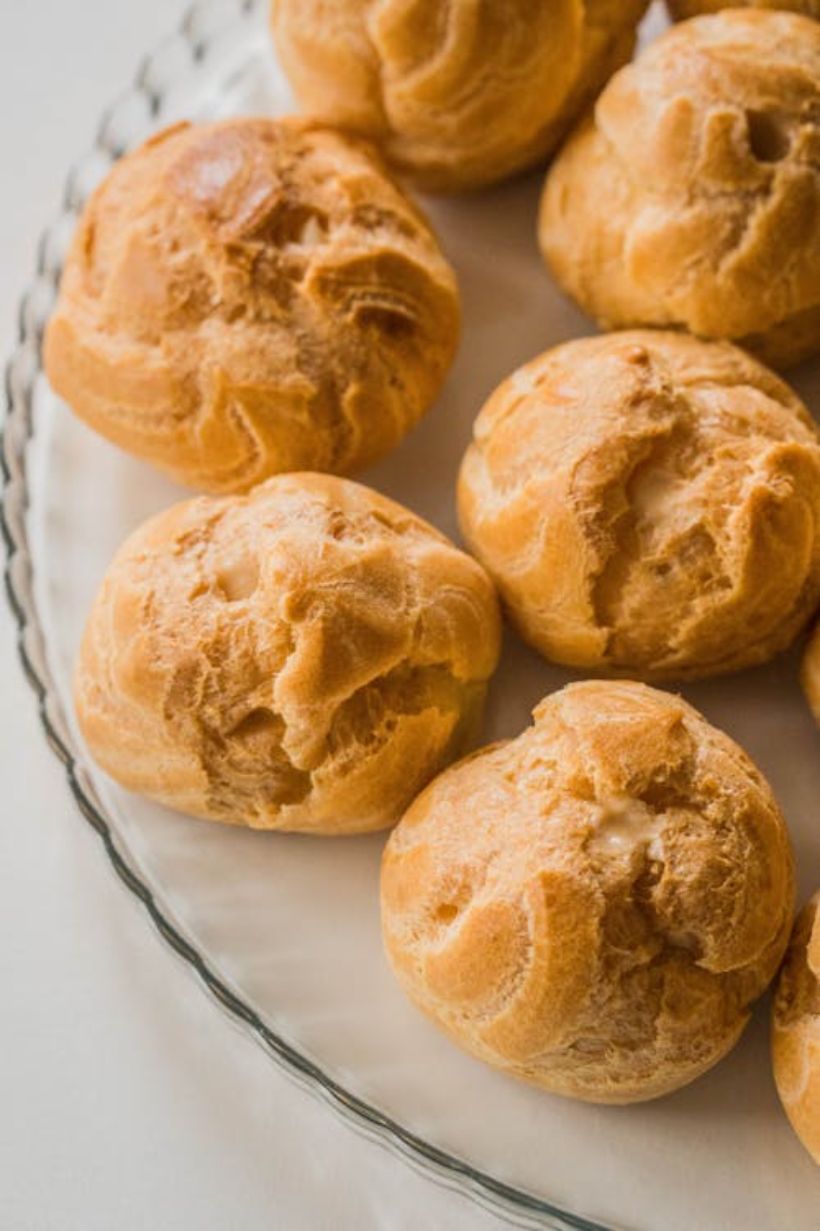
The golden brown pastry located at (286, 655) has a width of 0.06 m.
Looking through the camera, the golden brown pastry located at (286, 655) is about 0.33 m away.
